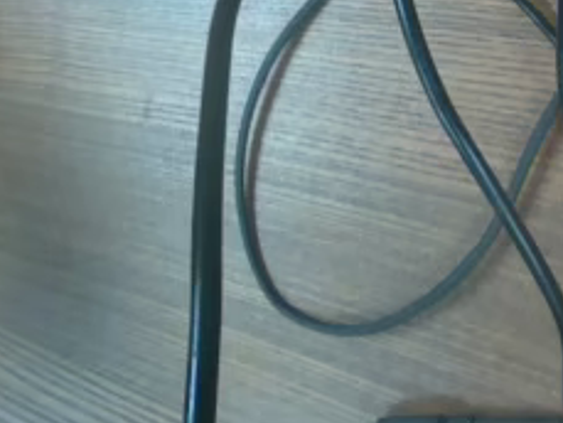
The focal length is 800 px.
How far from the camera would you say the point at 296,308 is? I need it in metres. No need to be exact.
0.32 metres
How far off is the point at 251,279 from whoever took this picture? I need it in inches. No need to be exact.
13 inches
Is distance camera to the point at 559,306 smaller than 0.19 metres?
no
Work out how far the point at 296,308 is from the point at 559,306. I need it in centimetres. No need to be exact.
10 centimetres
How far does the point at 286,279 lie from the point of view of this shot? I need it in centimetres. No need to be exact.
33 centimetres
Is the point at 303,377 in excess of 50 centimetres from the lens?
no
